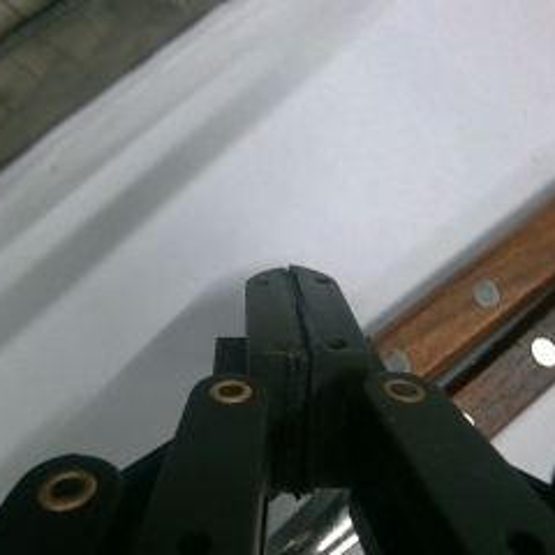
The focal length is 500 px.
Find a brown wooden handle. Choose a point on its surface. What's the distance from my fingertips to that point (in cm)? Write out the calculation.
Where the fingertips would meet: at (286, 306), depth ≈ 11.2 cm
Brown wooden handle: at (493, 287), depth ≈ 10.9 cm
Ahead = object depth - fingertip depth = 10.9 - 11.2 = -0.3 cm
Right of the fingertips ≈ 4.5 cm
Down from the fingertips ≈ -0.4 cm
Straight-line distance = √(ahead² + right² + down²) = √((-0.3)² + 4.5² + (-0.4)²) = 4.5 cm
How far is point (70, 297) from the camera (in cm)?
10.7
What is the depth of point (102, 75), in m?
0.12
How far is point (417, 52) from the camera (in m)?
0.14
